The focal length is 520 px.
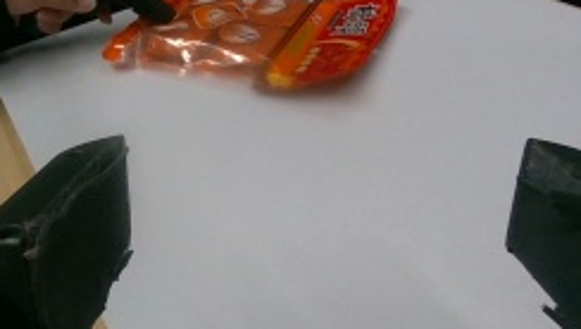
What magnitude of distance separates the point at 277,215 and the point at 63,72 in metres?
0.304

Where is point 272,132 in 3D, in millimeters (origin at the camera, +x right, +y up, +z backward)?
(-14, 25, -405)

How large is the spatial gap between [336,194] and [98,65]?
0.302 meters

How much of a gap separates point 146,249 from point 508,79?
0.313 meters

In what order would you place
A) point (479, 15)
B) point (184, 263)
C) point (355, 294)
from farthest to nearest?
1. point (479, 15)
2. point (184, 263)
3. point (355, 294)

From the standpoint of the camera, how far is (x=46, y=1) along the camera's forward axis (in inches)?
18.86

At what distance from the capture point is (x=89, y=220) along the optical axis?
77 mm

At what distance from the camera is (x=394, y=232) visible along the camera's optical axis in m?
0.321

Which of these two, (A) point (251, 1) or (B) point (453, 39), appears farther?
(A) point (251, 1)

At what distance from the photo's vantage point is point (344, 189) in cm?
35.2

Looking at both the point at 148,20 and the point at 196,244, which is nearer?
the point at 196,244

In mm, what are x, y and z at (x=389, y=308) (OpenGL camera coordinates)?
(53, -77, -282)

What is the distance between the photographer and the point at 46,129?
438 mm

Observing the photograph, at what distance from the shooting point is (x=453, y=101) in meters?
0.413

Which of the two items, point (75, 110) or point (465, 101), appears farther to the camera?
point (75, 110)

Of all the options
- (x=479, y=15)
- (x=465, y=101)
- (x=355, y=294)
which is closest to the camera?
(x=355, y=294)

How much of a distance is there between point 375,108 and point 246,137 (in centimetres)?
10.5

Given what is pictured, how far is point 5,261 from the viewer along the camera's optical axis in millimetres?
61

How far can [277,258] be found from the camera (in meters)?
0.314

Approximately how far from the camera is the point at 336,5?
1.672ft

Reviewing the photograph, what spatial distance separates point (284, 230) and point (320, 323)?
0.226 feet

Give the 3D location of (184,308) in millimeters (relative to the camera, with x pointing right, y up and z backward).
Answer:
(-60, -81, -294)

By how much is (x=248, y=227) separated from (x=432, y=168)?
132 millimetres
